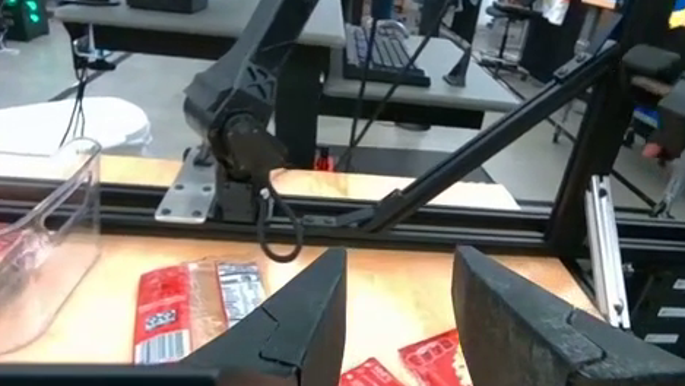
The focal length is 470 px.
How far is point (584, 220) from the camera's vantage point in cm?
49.7

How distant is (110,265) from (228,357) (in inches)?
16.75

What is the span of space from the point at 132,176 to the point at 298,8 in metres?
0.298

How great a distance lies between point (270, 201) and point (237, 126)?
0.359 ft

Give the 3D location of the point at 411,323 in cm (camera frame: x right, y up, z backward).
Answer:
(6.0, -11.3, -40.8)

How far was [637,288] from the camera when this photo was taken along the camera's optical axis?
1.796ft

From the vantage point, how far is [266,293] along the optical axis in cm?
42.3

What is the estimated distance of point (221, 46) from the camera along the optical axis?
78.3 cm

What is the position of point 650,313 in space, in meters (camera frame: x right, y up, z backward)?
(0.371, -0.145, -0.554)

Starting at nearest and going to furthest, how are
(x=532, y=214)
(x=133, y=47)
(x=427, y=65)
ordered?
(x=532, y=214) < (x=133, y=47) < (x=427, y=65)

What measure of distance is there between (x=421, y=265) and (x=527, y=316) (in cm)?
42.1

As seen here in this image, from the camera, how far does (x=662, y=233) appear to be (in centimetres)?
56.3

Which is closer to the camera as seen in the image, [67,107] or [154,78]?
[67,107]

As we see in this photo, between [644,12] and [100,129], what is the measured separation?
1.255 meters

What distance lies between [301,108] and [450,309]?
487mm

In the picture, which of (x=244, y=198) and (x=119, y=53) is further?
(x=119, y=53)

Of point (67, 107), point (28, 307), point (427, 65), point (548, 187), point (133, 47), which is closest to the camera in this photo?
point (28, 307)

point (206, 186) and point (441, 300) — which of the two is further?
point (206, 186)

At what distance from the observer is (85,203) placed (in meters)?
0.404

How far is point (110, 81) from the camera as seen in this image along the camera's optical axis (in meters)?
3.391

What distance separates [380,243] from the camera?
19.69 inches

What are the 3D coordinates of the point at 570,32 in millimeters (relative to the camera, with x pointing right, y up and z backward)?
(1699, 1192, -3454)

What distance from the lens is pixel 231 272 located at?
0.427 m
